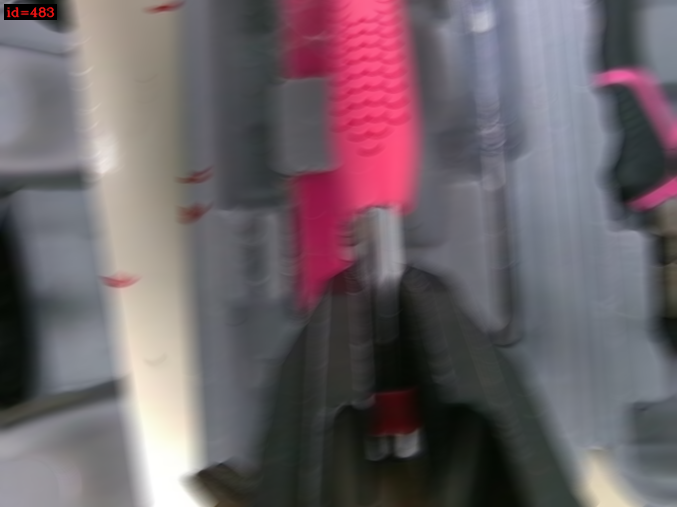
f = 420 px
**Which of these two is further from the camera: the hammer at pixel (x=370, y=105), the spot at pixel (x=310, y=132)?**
The spot at pixel (x=310, y=132).

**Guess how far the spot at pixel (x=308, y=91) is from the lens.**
About 126 mm.

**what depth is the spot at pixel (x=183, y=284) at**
About 149 mm.

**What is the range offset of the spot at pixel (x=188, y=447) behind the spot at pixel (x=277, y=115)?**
About 20 mm.

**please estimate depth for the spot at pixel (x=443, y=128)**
About 125 mm.

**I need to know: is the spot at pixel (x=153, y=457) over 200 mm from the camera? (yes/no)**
No.

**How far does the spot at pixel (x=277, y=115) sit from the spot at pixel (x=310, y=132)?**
About 12 mm.

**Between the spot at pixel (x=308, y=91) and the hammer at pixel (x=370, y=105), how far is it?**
About 37 mm.

